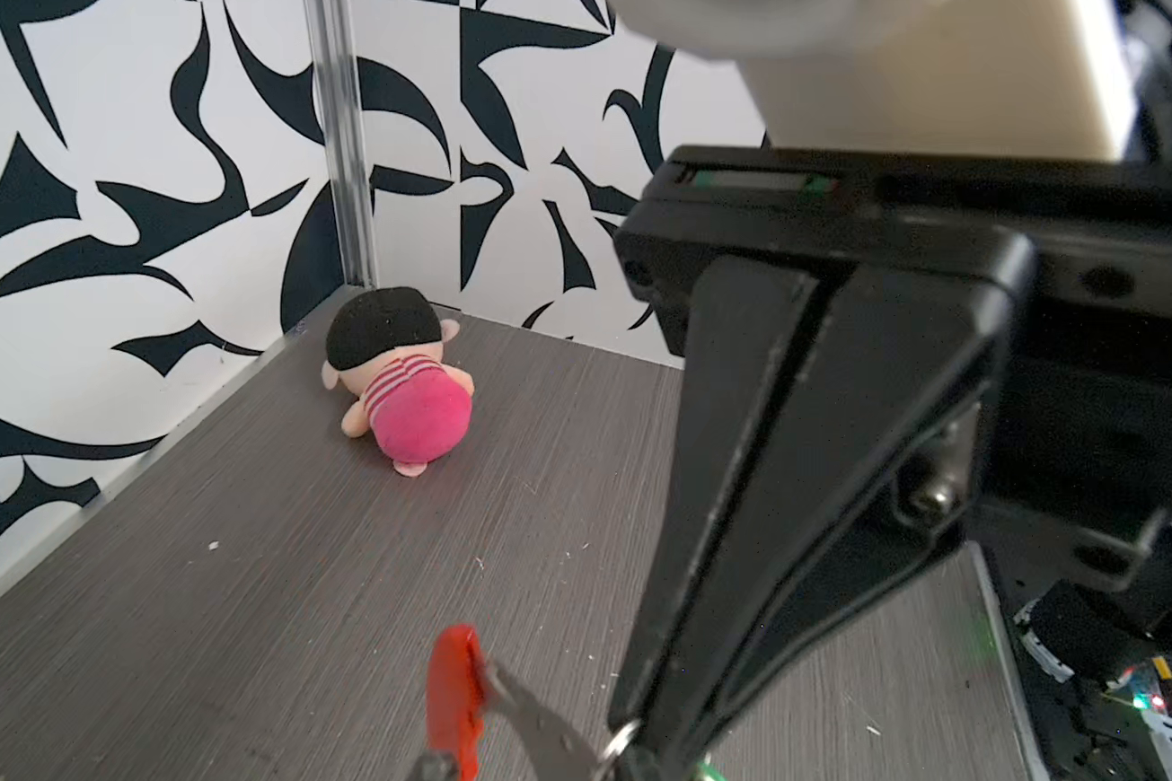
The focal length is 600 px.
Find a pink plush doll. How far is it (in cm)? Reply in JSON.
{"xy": [386, 339], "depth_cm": 56.8}
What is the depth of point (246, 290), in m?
0.657
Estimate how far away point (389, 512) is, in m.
0.519
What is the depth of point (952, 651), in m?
0.459
